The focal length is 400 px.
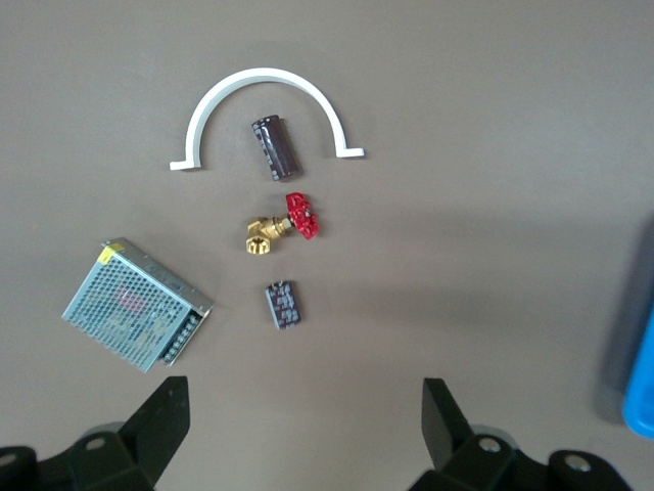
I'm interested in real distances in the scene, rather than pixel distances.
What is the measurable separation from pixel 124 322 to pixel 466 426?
41.4cm

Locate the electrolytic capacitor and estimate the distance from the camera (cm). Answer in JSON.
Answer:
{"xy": [275, 148], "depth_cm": 39.5}

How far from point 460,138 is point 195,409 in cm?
44.3

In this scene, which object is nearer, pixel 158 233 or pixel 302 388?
pixel 158 233

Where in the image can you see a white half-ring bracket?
[264,76]

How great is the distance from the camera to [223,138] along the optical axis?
422 mm

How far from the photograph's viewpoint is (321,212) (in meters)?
0.435

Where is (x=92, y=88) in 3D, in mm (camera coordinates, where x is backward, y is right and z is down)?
(-414, -251, -170)

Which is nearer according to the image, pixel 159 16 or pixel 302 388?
pixel 159 16

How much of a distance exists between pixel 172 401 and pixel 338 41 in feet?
1.238

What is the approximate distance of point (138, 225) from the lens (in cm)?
44.4

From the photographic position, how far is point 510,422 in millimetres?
479

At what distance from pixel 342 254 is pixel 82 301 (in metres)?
0.288

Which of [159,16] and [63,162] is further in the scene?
[63,162]

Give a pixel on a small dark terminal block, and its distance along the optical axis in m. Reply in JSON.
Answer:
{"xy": [283, 304], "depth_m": 0.431}

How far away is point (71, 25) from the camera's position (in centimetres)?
40.2

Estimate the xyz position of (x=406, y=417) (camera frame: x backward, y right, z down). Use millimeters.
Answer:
(-482, 93, 205)

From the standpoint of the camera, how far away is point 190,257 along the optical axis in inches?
17.71

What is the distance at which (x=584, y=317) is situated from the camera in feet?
1.477

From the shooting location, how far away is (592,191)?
0.422 meters

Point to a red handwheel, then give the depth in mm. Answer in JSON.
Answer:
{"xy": [302, 216], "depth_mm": 394}
